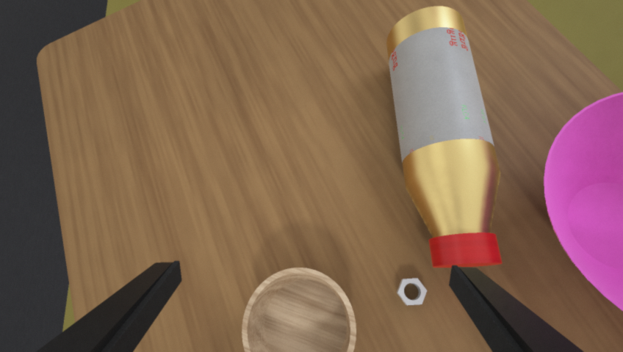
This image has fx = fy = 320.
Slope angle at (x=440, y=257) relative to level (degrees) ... 61°
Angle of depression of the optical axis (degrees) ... 69°
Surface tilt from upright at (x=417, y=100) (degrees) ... 51°
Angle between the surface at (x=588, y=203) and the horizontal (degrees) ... 0°
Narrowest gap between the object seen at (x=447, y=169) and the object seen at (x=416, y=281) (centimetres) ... 1.2 centimetres
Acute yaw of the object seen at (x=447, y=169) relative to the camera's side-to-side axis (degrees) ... 88°
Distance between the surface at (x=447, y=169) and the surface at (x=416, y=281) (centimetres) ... 6.2 centimetres
